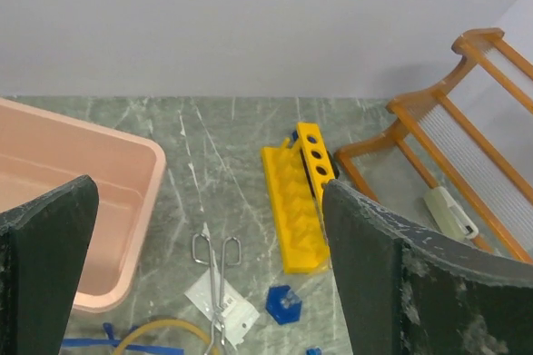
Q: Suppose you drive the end effector forward by 1.8 inches. Would you still come up short of the metal scissors? Write 1 for yes and 0 for no.
A: 1
